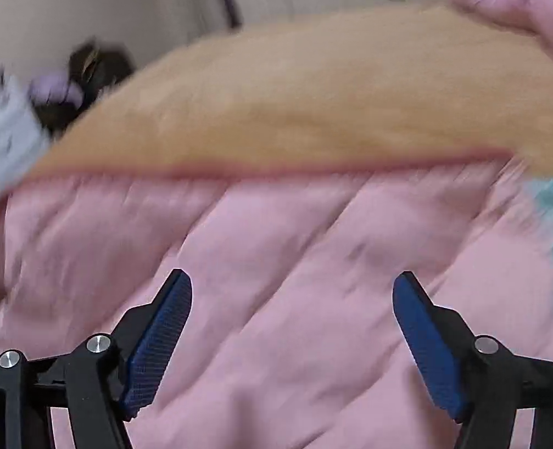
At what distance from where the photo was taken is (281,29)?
1207 millimetres

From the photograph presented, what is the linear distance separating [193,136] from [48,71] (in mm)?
1909

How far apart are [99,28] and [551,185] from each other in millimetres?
2828

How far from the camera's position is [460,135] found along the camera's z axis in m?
0.411

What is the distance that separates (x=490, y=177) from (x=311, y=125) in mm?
294

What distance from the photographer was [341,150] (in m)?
0.447

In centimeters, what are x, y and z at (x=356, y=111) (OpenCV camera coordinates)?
(13.2, -18.5, 52.5)

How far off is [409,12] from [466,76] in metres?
0.750

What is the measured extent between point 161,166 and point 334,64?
1.562 ft

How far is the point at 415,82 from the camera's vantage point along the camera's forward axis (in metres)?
0.571

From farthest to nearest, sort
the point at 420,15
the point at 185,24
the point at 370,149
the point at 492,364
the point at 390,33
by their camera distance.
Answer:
the point at 185,24, the point at 420,15, the point at 390,33, the point at 370,149, the point at 492,364

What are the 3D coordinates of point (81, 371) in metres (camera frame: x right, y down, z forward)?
(-0.048, 0.037, 0.067)

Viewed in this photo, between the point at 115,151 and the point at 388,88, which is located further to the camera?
the point at 115,151

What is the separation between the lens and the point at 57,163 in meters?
0.742

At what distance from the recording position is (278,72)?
77.3 cm

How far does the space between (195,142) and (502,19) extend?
0.999m

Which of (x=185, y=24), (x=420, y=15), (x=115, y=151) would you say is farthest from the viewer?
(x=185, y=24)

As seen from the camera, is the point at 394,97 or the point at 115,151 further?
the point at 115,151

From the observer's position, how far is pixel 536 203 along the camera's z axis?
0.918ft

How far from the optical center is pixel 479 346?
0.072 meters

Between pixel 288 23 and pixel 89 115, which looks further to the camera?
pixel 288 23

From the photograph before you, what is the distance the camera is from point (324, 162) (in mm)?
433

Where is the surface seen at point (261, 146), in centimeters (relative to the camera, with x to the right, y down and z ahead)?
(-2.3, -12.0, 51.1)
